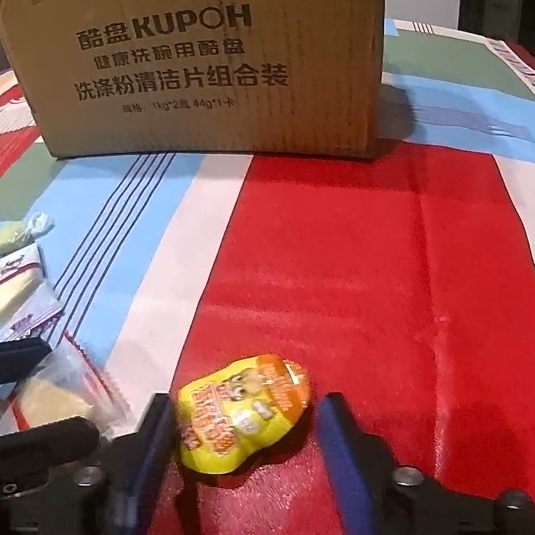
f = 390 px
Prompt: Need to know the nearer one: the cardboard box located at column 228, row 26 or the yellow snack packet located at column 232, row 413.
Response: yellow snack packet

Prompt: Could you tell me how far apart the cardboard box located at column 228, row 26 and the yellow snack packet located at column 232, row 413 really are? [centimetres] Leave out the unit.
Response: 17.5

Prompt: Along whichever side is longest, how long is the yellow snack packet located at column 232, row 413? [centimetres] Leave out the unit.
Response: 4.4

